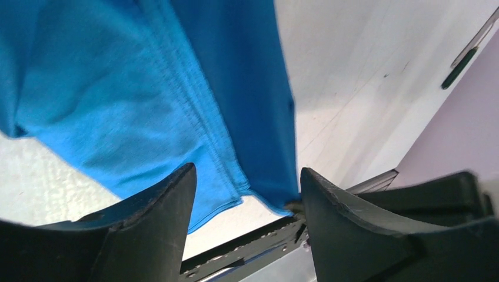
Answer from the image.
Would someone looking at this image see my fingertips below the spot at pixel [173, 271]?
No.
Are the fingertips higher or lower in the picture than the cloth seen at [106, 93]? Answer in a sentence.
The fingertips are lower in the picture.
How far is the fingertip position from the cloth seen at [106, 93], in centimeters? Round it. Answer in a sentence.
Measured from the fingertips, the cloth seen at [106, 93] is 9 cm away.
